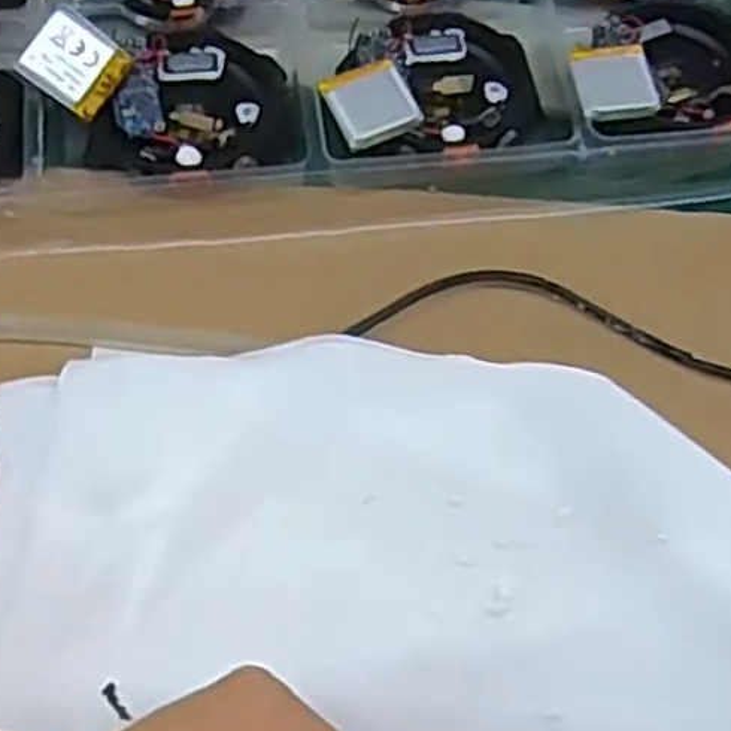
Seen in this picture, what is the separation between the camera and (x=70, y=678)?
0.220m

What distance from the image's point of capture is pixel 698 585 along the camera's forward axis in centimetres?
22.8

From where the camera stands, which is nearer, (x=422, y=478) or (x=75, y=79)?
(x=422, y=478)

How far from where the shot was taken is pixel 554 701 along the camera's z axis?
0.223m

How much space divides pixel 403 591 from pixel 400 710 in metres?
0.024

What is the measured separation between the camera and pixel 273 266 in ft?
0.901

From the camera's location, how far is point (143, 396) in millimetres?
240

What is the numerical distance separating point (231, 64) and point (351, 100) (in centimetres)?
4.1

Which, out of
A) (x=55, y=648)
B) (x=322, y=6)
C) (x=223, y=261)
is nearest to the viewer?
(x=55, y=648)

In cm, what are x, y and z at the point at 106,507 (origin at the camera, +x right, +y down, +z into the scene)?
(-5.6, 3.1, 23.1)

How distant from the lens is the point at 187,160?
269 mm

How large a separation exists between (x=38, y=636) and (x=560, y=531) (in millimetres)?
113

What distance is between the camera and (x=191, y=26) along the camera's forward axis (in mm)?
287

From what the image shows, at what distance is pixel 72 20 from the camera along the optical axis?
10.31 inches

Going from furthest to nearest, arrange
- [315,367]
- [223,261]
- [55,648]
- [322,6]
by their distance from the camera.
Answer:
[322,6] > [223,261] > [315,367] > [55,648]

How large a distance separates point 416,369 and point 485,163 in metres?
0.063

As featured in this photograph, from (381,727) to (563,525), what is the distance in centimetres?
5.8

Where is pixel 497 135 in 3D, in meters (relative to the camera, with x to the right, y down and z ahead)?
(0.036, -0.062, 0.276)

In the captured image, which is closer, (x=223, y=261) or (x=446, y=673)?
(x=446, y=673)

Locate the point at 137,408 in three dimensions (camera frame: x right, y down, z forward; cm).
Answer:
(-5.2, 0.9, 23.9)

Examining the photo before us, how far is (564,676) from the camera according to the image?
22.5cm

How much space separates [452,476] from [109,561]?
0.253 feet

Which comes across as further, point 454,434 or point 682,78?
point 682,78
